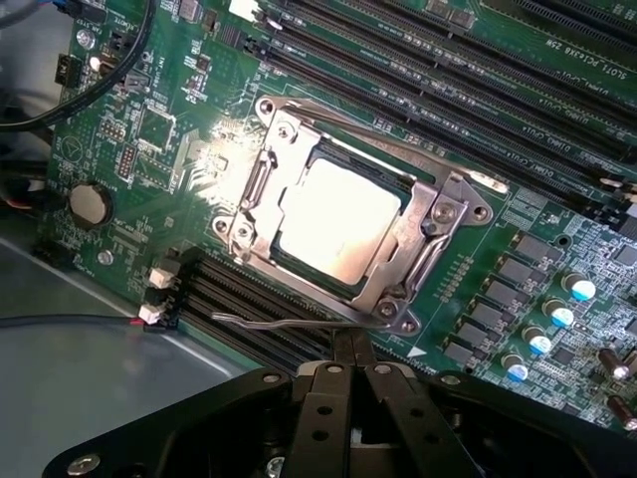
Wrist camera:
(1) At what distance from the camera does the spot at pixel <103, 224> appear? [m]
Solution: 0.195 metres
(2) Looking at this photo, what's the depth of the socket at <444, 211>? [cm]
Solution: 15.0 centimetres
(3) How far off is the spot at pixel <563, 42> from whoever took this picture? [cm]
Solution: 13.0 centimetres
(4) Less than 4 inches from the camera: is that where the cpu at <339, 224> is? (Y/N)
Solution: N
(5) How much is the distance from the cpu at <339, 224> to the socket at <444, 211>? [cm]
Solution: 4.1 centimetres
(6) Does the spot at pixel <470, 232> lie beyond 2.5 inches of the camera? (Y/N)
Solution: Y
